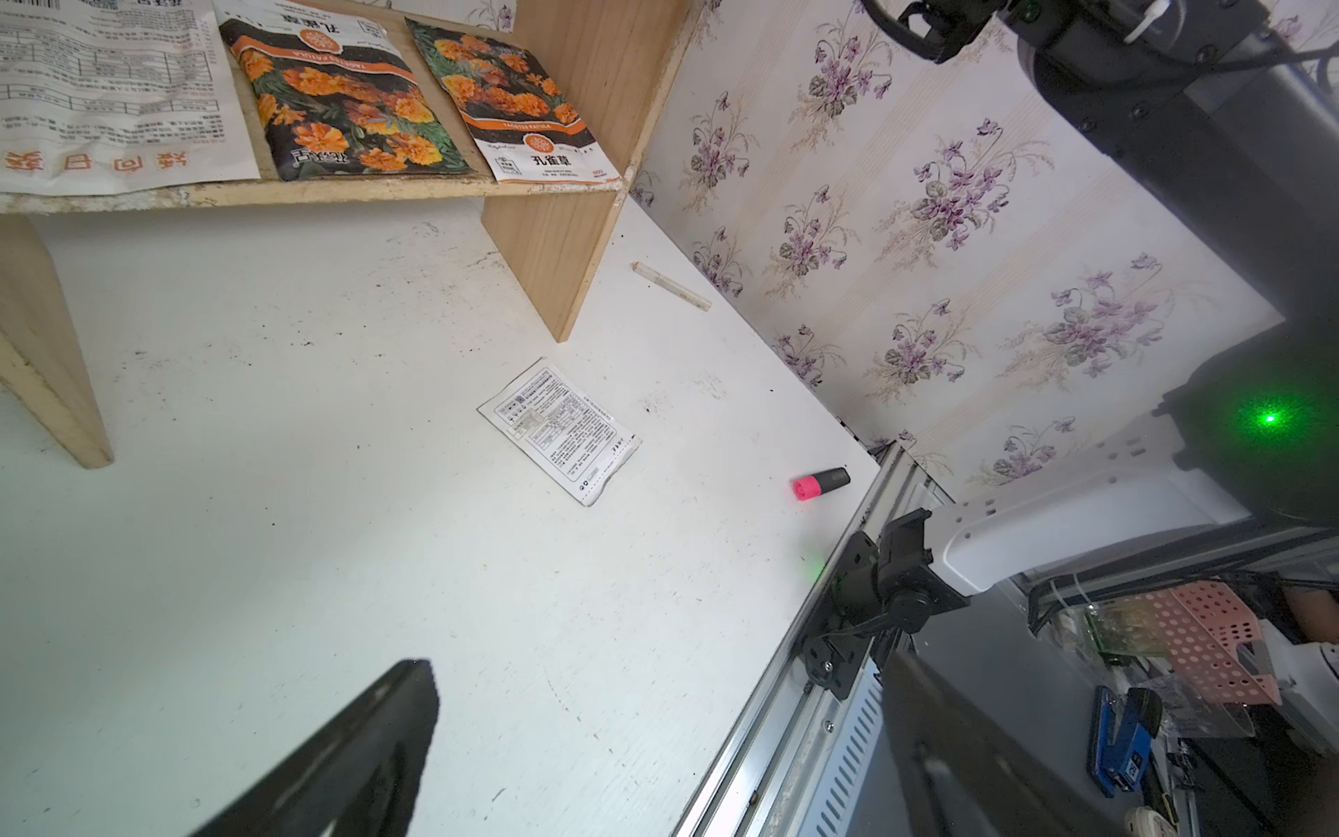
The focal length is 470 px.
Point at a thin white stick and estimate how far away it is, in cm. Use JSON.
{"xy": [653, 274], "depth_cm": 71.0}
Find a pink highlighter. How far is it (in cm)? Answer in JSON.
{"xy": [834, 478], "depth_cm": 64.3}
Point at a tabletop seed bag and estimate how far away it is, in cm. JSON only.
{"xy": [346, 114], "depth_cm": 29.2}
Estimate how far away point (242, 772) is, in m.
0.286
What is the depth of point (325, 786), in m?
0.064
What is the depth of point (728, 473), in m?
0.581
